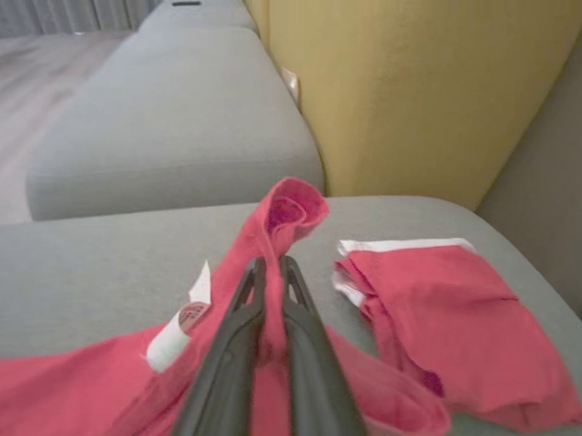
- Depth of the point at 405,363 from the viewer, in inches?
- Roughly 7.4 inches.
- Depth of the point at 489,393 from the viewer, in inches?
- Roughly 7.3 inches.
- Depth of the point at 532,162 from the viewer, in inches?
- Roughly 21.0 inches.
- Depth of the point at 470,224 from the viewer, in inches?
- Roughly 16.3 inches.
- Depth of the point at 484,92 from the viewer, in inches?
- Roughly 18.0 inches.
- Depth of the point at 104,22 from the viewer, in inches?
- Roughly 114.1 inches.
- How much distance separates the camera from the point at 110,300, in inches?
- 9.8 inches or so.
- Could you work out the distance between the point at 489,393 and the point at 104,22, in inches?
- roughly 154.9 inches
